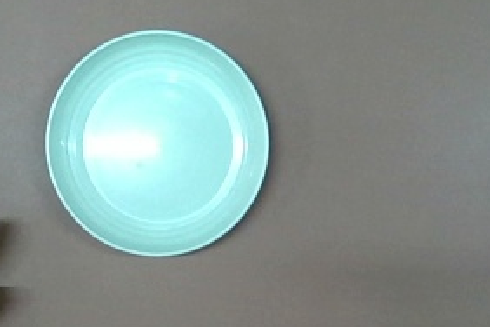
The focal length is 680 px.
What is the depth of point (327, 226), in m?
0.62
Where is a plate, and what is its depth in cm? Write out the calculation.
Location: (155, 131)
Endpoints: (157, 30), (157, 254)
Span in pixels = 254 - 30 = 224 px
Real span ≈ 19.8 cm
Distance from the camera = focal length × real span / span in pixels = 680 × 19.8 / 224 = 60.1 cm
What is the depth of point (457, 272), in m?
0.62
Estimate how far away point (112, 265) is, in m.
0.64
